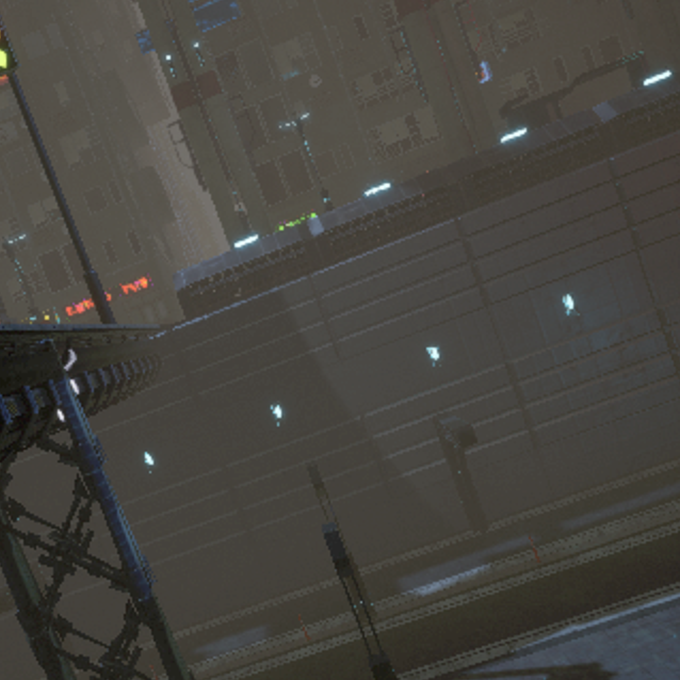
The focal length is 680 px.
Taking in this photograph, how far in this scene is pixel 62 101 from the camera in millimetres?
37021

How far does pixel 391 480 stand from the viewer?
2789cm

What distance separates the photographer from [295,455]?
27444mm

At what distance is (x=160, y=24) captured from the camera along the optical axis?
101ft

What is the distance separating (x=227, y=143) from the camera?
31.2 meters

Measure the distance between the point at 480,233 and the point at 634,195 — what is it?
5.77 m

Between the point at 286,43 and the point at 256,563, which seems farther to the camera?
the point at 286,43

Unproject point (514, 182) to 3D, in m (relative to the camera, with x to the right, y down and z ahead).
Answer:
(6.51, -6.01, 28.80)

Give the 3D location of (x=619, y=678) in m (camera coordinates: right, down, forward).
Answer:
(6.39, 8.02, 16.66)

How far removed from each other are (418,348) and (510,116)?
12.1m

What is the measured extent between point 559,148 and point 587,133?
1.21 metres

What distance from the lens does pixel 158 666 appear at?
24.4 meters

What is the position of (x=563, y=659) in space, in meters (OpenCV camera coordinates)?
(5.56, 8.25, 17.98)

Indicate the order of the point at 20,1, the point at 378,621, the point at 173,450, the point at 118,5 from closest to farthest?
the point at 378,621
the point at 173,450
the point at 20,1
the point at 118,5

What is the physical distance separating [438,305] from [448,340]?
1446 mm

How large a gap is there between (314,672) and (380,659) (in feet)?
20.4

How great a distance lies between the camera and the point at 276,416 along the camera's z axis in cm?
2744

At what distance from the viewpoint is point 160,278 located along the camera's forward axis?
37.8 m

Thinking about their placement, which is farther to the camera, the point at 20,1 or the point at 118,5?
the point at 118,5

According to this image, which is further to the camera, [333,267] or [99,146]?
[99,146]

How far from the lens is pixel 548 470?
28755 mm

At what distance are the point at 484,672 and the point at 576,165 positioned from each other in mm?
19861

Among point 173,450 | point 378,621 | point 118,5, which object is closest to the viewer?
point 378,621
